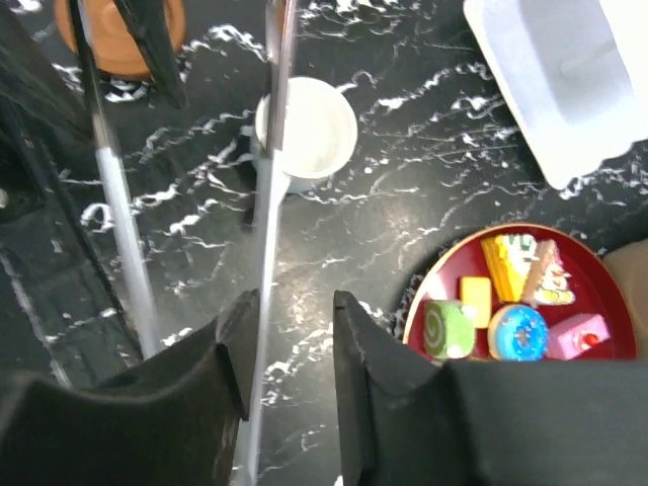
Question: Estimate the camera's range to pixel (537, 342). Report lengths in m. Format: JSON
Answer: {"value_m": 0.476}

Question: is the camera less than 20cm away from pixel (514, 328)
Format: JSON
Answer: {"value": false}

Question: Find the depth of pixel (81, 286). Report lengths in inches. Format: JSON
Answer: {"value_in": 15.8}

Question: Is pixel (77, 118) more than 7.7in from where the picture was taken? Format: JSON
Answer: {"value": false}

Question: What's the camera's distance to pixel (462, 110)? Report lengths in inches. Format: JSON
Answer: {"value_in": 20.4}

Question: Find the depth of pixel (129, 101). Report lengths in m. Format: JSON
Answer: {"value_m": 0.425}

